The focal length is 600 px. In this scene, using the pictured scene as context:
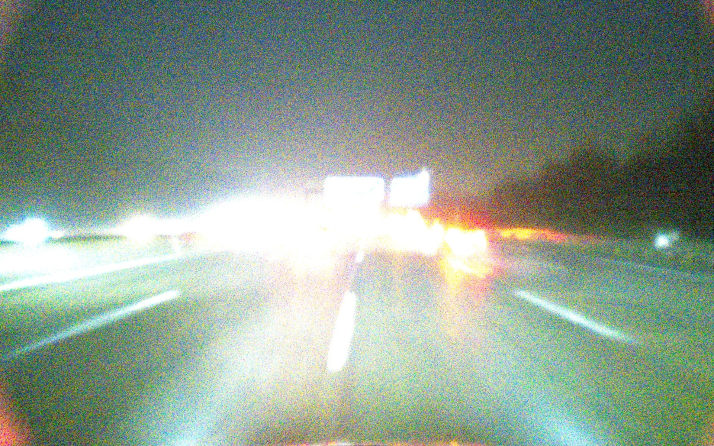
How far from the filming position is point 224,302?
11.1 m

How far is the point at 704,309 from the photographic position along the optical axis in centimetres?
1110

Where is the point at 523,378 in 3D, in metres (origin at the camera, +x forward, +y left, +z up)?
(5.95, -1.59, -1.51)

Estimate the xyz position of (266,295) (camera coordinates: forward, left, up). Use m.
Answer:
(12.12, 1.94, -1.46)

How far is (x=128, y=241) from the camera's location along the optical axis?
23143 mm

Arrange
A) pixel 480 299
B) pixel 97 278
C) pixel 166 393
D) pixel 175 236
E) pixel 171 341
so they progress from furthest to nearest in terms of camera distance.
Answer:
pixel 175 236 → pixel 97 278 → pixel 480 299 → pixel 171 341 → pixel 166 393

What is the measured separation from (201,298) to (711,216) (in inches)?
1213

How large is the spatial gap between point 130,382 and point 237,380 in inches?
38.8

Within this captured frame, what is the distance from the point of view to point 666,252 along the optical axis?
29782mm

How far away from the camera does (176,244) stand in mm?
28411

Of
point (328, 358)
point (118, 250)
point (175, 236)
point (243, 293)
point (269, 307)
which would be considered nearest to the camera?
point (328, 358)

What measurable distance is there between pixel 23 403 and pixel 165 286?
8656 millimetres

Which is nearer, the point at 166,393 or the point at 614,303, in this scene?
the point at 166,393

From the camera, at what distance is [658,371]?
6.18 meters

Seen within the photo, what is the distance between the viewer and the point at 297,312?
398 inches

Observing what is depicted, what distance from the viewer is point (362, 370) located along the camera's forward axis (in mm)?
6300

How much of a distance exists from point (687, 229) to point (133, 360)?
3938cm

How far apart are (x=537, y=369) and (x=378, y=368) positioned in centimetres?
169

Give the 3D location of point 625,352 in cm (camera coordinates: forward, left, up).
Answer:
(704, -308, -148)

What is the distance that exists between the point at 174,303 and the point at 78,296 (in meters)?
2.55

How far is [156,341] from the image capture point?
7615mm

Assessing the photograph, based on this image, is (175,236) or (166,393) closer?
(166,393)

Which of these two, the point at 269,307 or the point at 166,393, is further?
the point at 269,307
